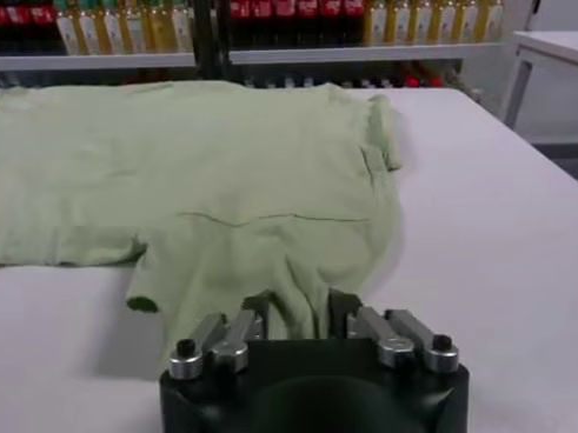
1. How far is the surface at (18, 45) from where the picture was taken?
The scene depth at the surface at (18, 45) is 128 cm.
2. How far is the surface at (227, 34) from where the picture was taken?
The scene depth at the surface at (227, 34) is 123 cm.
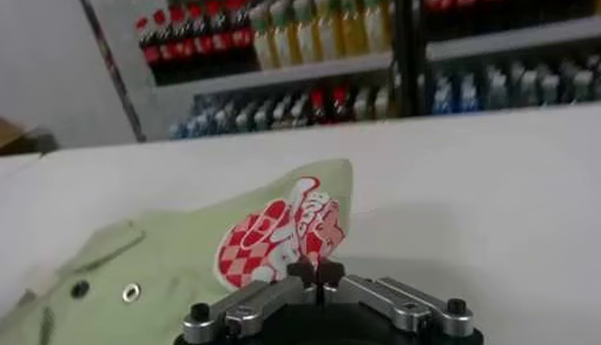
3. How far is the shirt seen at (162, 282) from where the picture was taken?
The scene depth at the shirt seen at (162, 282) is 34 cm.
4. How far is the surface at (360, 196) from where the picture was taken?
The scene depth at the surface at (360, 196) is 40 cm.
